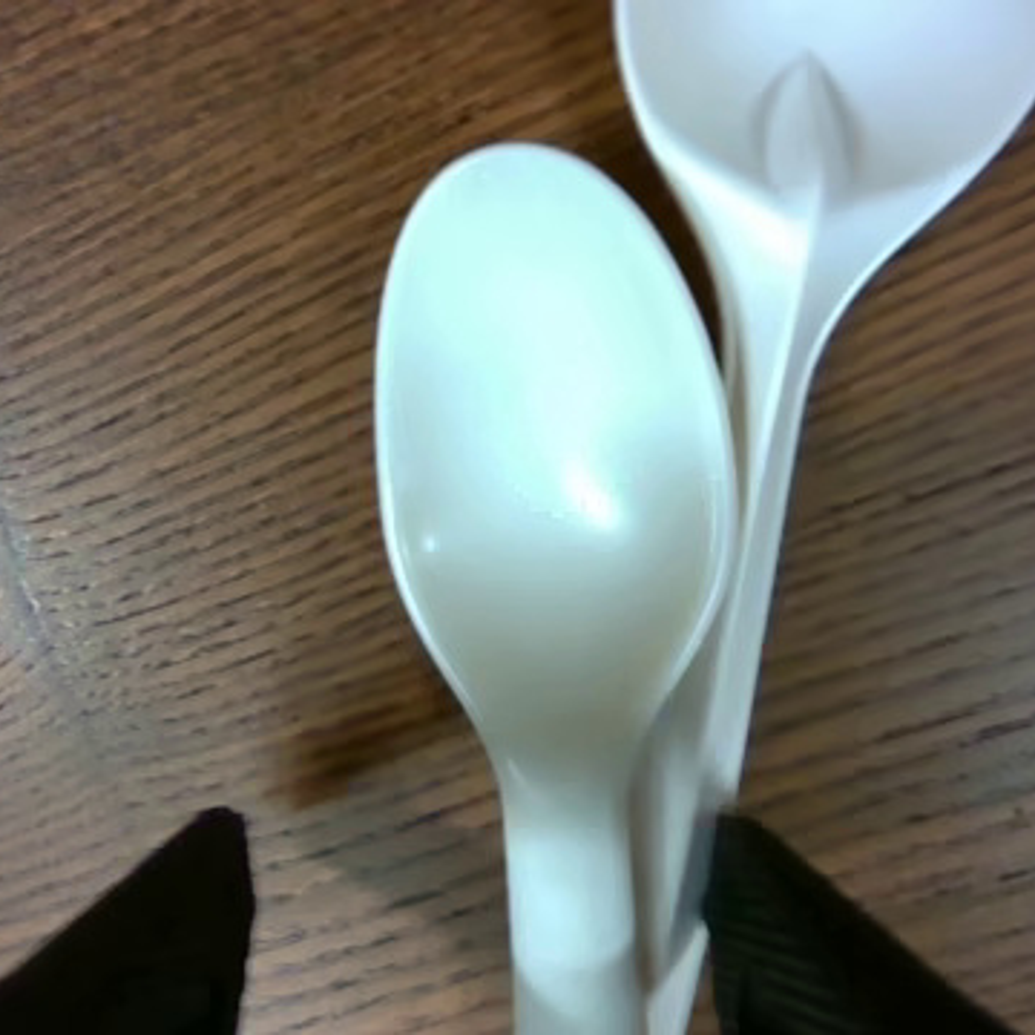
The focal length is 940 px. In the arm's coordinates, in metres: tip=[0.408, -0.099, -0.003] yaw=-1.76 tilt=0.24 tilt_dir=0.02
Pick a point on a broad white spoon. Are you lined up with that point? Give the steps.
Broad white spoon: pixel (553, 421)
Going straight down, the gripper lands at: (479, 817)
Gap right in the image ≈ 0.007 m
Gap up in the image ≈ 0.045 m
Image right, in the arm's axes = (cos(yaw), sin(yaw)) = (cos(-1.76), sin(-1.76)) = (-0.188, -0.982)
Image up, in the arm's axes = (-sin(yaw), cos(yaw)) = (0.982, -0.188)
Move = gap right × image right + gap up × image up = 0.007 × (-0.188, -0.982) + 0.045 × (0.982, -0.188) = (0.043, -0.015) m
Target = tip + move = (0.408, -0.099) + (0.043, -0.015) = (0.451, -0.114) m
Length of the move = √(0.043² + (-0.015)²) = 0.046 m
Lined up (within 0.02 m)? 0.046 ≥ 0.02, so no
